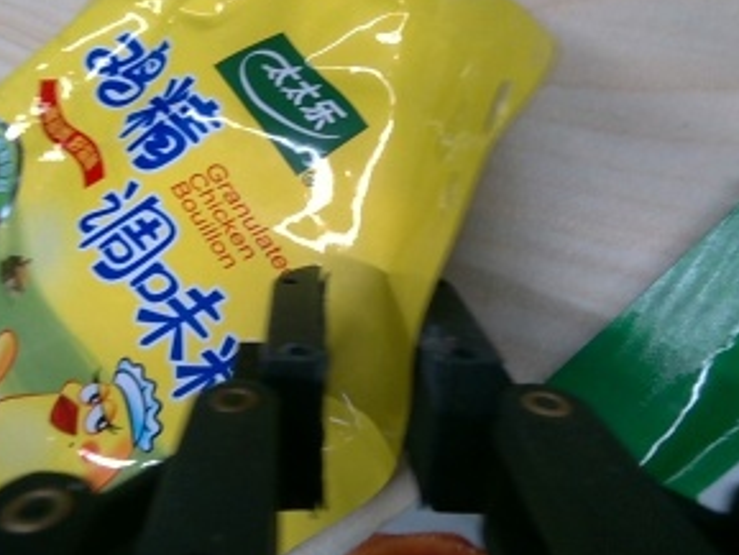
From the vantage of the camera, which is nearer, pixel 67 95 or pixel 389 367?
pixel 389 367

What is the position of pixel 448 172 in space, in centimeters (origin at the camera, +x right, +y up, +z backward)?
(1.2, 1.6, -8.7)

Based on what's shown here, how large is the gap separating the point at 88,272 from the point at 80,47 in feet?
0.20

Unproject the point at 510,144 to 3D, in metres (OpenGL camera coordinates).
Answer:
(0.028, 0.027, -0.118)

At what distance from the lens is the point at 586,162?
0.373 feet

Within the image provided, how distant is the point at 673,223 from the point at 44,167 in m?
0.13

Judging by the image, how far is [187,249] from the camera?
10.9 centimetres

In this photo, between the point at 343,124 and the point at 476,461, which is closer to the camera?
the point at 476,461

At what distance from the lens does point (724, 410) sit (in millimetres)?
91

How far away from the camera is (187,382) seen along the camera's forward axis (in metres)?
0.11

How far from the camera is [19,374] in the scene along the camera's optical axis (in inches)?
4.22

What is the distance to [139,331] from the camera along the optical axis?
107 mm

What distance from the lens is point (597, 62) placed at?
4.63 inches

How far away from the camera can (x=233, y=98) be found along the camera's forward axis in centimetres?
11.4

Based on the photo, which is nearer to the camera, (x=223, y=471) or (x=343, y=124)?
(x=223, y=471)

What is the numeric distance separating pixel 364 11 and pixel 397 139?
0.03m
